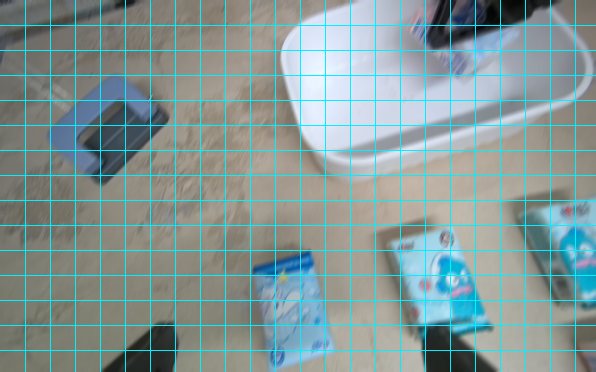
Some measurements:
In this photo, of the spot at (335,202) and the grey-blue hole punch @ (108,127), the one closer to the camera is the spot at (335,202).
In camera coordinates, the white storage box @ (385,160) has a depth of 19.9 cm.
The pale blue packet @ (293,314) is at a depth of 19.8 cm.
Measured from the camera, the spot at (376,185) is 25.6 cm away.
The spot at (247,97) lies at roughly 31.6 cm from the camera.
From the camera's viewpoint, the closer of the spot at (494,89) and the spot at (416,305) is the spot at (416,305).
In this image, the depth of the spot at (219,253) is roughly 25.2 cm.
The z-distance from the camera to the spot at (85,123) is 27.5 cm.
